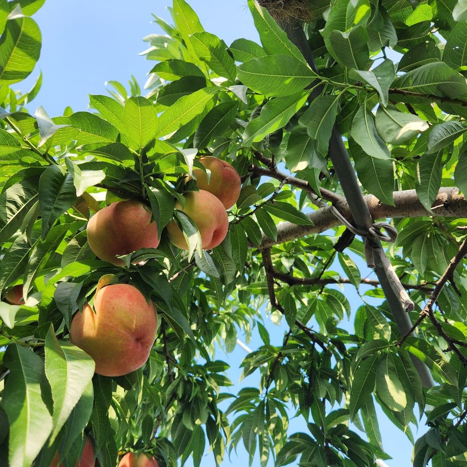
**Question:** i wonder if the peach at (116, 330) is wider than 3 centimeters
Return JSON.
**Answer:** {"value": true}

**Question:** Quick one: depth of the thin twig at (339, 280) (cm)? Return JSON.
**Answer:** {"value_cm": 110.5}

**Question:** Give the 3D distance separating the peach at (116, 330) and the thin twig at (339, 280). In cm, please. Return JSON.
**Answer:** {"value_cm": 56.5}

**Question:** Can I get the width of the green leaf at (65, 377) (cm)? Return JSON.
**Answer:** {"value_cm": 3.3}

**Question:** What does the thin twig at (339, 280) measure across (cm)? Return JSON.
**Answer:** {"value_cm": 0.9}

**Question:** What is the depth value of the peach at (116, 330) (cm)? Return JSON.
**Answer:** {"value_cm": 61.0}

